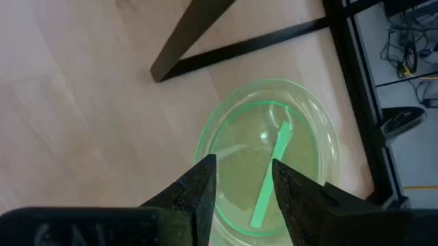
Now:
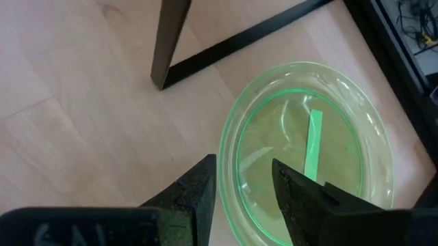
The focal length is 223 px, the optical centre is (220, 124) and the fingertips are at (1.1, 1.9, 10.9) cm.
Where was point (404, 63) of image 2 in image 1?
[367, 95]
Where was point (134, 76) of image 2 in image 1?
[136, 67]
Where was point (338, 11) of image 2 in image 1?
[324, 39]
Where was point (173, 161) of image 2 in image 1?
[158, 146]
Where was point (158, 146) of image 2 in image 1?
[147, 131]
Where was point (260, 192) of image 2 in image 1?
[228, 183]
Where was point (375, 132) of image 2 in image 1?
[331, 151]
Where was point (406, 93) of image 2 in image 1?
[363, 122]
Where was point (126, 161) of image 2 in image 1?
[117, 140]
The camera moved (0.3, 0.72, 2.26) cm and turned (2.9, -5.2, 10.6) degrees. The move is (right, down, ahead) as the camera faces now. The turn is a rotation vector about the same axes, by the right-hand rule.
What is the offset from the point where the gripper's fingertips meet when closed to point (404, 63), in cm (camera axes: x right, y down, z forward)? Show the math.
Same point in image 1: (367, 95)
Lens distortion: small
Corrected for the turn = (367, 95) rotated by (-2.9, 5.2, -10.6) degrees = (389, 75)
Shift in x = 389 - 404 = -15 px
Pixels from centre = 389 - 220 = 169 px
Depth = (focal length × move right - pixels from centre × move ahead) / shift = (223 × 0.3 - 169 × 2.26) / (-15) = (66.9 - 381.94) / (-15) = -315.04 / (-15) = 21.0 cm
Right of the camera ≈ 17.6 cm
Down from the camera ≈ -5.8 cm
From the fingertips = (right, down, depth) - fingertips = (17.6, -5.8, 21.0) - (1.1, 1.9, 10.9) = (16.5, -7.7, 10.1) cm
Between the fingers? no
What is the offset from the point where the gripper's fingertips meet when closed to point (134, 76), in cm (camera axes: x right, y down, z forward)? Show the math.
Same point in image 1: (136, 67)
Lens distortion: small
Corrected for the turn = (136, 67) rotated by (-2.9, 5.2, -10.6) degrees = (151, 94)
Shift in y = 94 - 76 = 18 px
Pixels from centre = 94 - 124 = -30 px
Depth = (focal length × move down - pixels from centre × move ahead) / shift = (223 × 0.72 - (-30) × 2.26) / 18 = (160.56 - (-67.8)) / 18 = 228.36 / 18 = 12.7 cm
Right of the camera = (x - centre x) × depth / focal length = (134 - 220) × 12.7 / 223 = -4.9 cm
Down from the camera = (y - centre y) × depth / focal length = (76 - 124) × 12.7 / 223 = -2.7 cm
From the fingertips = (right, down, depth) - fingertips = (-4.9, -2.7, 12.7) - (1.1, 1.9, 10.9) = (-6.0, -4.6, 1.8) cm
Between the fingers? no
